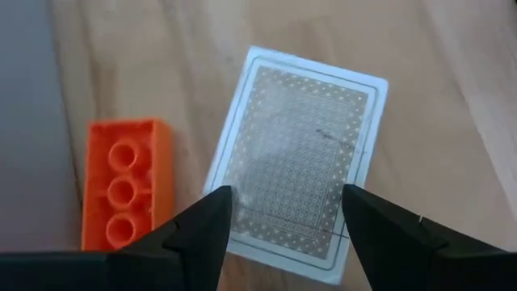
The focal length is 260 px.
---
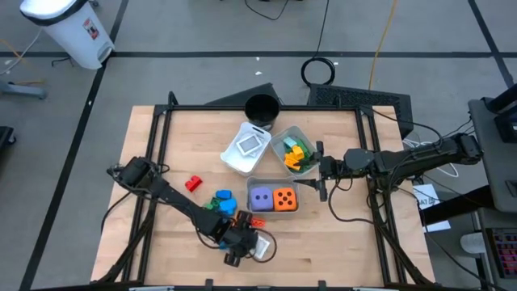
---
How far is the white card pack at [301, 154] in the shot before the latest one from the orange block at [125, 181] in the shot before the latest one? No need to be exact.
It comes to 0.08 m.
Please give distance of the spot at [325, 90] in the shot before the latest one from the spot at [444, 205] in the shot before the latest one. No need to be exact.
They're about 0.08 m apart.
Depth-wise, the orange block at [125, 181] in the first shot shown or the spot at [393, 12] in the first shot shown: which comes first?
The orange block at [125, 181] in the first shot shown, by the look of it.
